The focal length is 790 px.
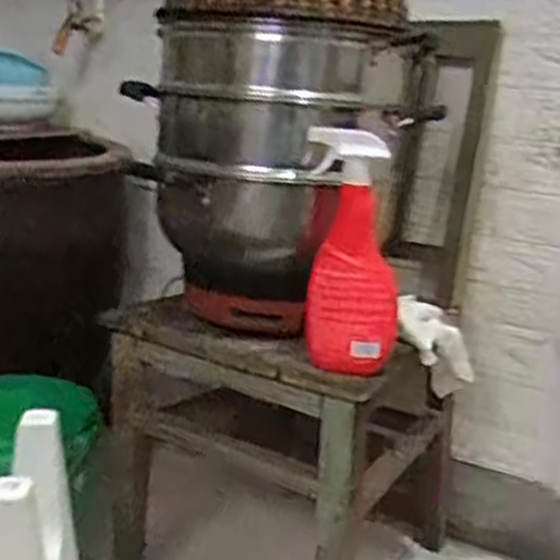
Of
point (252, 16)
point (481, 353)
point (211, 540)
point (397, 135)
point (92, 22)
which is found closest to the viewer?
point (252, 16)

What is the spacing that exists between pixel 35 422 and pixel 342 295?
16.92 inches

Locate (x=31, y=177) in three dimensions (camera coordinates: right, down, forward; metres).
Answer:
(-0.396, -0.164, 1.256)

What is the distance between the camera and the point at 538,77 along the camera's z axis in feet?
3.702

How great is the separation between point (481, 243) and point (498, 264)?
42 mm

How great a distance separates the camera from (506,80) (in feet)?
4.050

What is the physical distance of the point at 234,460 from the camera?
1040 millimetres

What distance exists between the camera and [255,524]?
1.079 metres

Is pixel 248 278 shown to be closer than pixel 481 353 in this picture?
Yes

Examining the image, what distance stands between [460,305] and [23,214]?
731 mm

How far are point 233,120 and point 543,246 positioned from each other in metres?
0.550

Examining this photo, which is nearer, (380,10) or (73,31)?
(380,10)

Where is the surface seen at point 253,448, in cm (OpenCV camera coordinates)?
(-3.4, 21.3, 101.3)

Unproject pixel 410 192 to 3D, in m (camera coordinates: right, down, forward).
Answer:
(0.196, -0.132, 1.191)

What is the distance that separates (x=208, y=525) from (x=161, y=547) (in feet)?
0.341

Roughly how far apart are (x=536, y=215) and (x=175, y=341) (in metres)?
0.586

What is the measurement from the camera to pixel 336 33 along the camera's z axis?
826 mm

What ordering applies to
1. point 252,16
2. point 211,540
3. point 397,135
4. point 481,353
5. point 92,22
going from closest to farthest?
1. point 252,16
2. point 397,135
3. point 211,540
4. point 481,353
5. point 92,22

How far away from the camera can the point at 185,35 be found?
2.975 ft

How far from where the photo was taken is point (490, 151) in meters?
1.194

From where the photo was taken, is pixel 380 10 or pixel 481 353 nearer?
pixel 380 10

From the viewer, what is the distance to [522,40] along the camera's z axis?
1.120 m

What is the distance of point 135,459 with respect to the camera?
1156 mm
